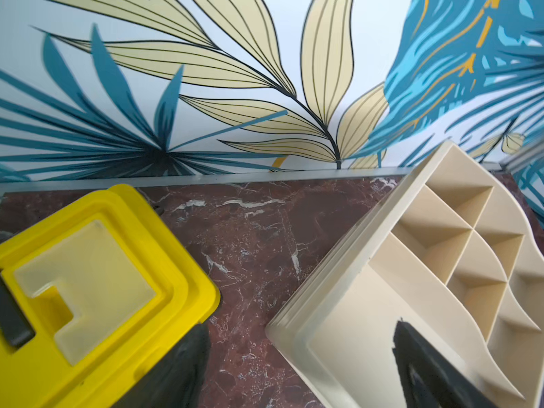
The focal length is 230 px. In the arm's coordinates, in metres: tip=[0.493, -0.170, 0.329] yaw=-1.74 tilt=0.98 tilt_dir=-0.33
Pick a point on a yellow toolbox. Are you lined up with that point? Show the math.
Yellow toolbox: pixel (80, 282)
Going straight down, the gripper lands at: (288, 332)
Gap right in the picture ≈ -0.163 m
Gap up in the picture ≈ 0.036 m
Picture right, in the arm's axes = (cos(yaw), sin(yaw)) = (cos(-1.74), sin(-1.74)) = (-0.168, -0.986)
Picture up, in the arm's axes = (-sin(yaw), cos(yaw)) = (0.986, -0.168)
Move = gap right * picture right + gap up * picture up = -0.163 * (-0.168, -0.986) + 0.036 * (0.986, -0.168) = (0.063, 0.155) m
Goal = tip + move = (0.493, -0.170) + (0.063, 0.155) = (0.556, -0.015) m
Length of the move = sqrt(0.063^2 + 0.155^2) = 0.167 m
Lined up (within 0.02 m)? 0.167 >= 0.02, so no
